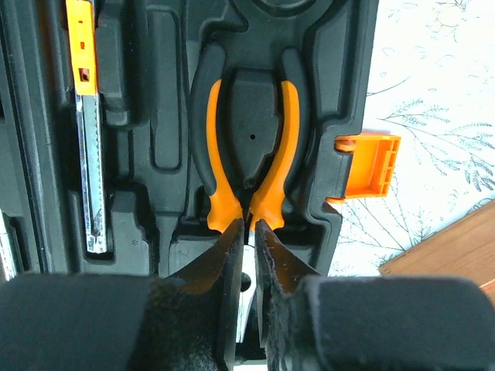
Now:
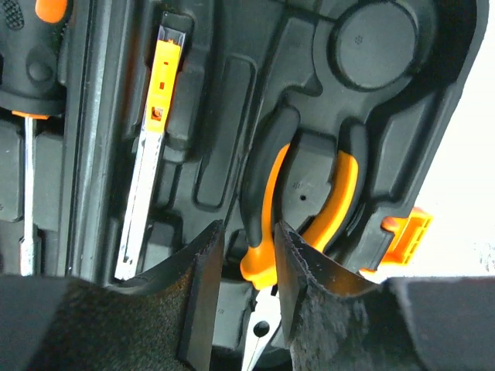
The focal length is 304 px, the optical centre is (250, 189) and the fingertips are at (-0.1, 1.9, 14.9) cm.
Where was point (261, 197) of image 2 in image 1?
[204, 140]
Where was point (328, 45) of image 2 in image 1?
out of view
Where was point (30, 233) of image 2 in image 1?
[3, 222]
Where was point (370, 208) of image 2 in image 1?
[319, 130]
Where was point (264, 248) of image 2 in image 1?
[221, 193]
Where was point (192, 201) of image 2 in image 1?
[151, 166]
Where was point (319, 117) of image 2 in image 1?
[252, 51]
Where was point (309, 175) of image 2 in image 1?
[253, 111]
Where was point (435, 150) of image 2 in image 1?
[370, 54]
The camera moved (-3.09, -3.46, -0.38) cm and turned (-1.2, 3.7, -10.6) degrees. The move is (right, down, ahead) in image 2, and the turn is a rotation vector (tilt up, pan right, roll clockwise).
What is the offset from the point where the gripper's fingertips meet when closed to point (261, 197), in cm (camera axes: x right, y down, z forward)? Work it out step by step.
Match in image 1: (204, 140)
Lens distortion: small
Without the rotation = (204, 140) rotated by (1.2, -3.7, 10.6) degrees = (194, 123)
Parallax in y = 123 - 197 = -74 px
Pixels from centre = 123 - 189 = -66 px
Depth = (focal length * move down - pixels from centre * move ahead) / parallax = (304 * (-3.46) - (-66) * (-0.38)) / (-74) = (-1051.84 - 25.08) / (-74) = -1076.92 / (-74) = 14.6 cm
Right of the camera = (x - centre x) * depth / focal length = (261 - 250) * 14.6 / 304 = 0.5 cm
Down from the camera = (y - centre y) * depth / focal length = (197 - 189) * 14.6 / 304 = 0.4 cm
Offset = (right, down, depth) - fingertips = (0.5, 0.4, 14.6) - (-0.1, 1.9, 14.9) = (0.6, -1.5, -0.3) cm
Would closing now pinch that exact spot? maybe
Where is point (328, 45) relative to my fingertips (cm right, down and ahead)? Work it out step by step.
Match in image 1: out of view, so can't triangulate
Estimated depth: about 14.1 cm
Right of the camera = (x - centre x) * depth / focal length = (328 - 250) * 14.1 / 304 = 3.6 cm
Down from the camera = (y - centre y) * depth / focal length = (45 - 189) * 14.1 / 304 = -6.7 cm
Offset = (right, down, depth) - fingertips = (3.6, -6.7, 14.1) - (-0.1, 1.9, 14.9) = (3.7, -8.6, -0.8) cm
Would closing now pinch that exact spot? no
